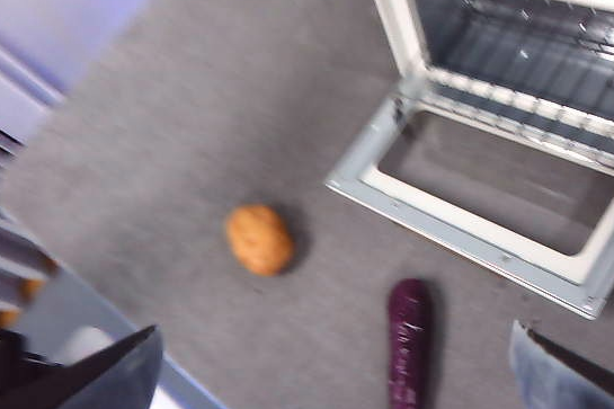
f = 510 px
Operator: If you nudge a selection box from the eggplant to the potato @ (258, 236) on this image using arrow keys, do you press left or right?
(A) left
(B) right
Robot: (A) left
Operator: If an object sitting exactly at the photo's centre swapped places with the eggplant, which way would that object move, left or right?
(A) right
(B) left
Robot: (A) right
